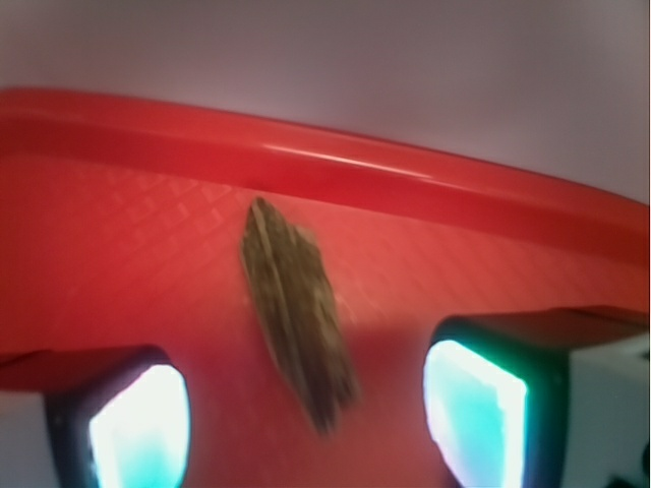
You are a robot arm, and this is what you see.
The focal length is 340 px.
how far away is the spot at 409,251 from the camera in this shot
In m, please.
0.119 metres
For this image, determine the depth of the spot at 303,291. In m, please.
0.102 metres
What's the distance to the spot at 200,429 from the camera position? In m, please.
0.101 metres
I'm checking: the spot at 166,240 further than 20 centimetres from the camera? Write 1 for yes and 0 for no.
0
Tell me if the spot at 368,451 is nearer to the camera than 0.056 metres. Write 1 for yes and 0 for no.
0
